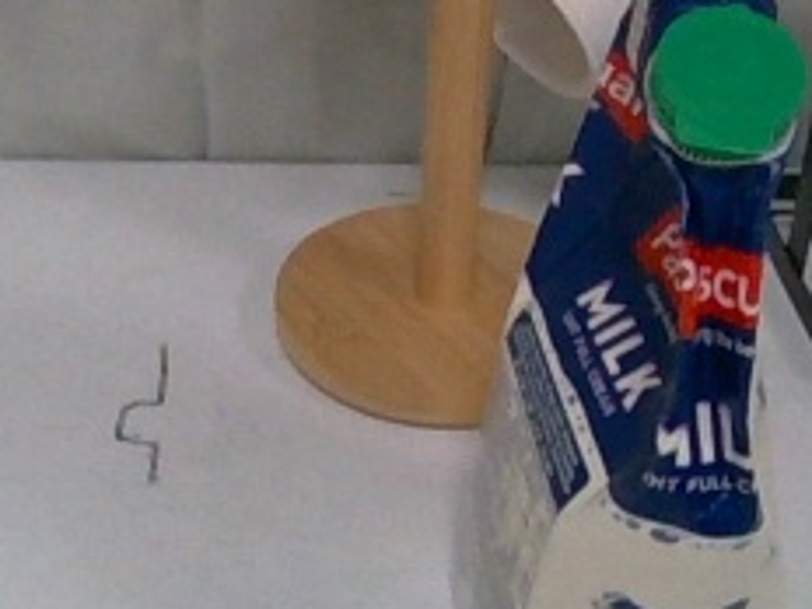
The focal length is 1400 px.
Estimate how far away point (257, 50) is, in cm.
57.9
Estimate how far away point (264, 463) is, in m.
0.470
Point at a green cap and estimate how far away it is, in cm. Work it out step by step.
Location: (726, 68)
Endpoints: (649, 82), (806, 82)
Apparent size = 806 - 649 = 157 px
Actual size ~ 3.1 cm
Distance from the camera = focal length * actual size / apparent size = 1400 * 3.1 / 157 = 27.6 cm
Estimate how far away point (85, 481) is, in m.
0.460
